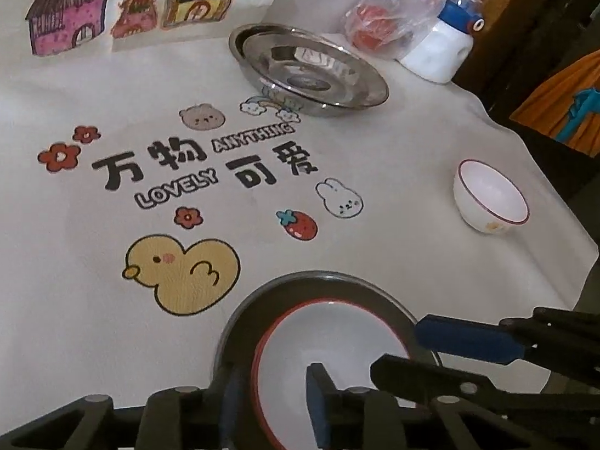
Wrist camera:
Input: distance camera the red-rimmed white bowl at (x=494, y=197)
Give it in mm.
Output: 379
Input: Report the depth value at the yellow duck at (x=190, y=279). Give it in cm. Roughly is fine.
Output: 24
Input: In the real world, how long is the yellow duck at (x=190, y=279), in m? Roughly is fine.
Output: 0.07
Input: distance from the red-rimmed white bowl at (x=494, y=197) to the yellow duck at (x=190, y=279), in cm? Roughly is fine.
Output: 32
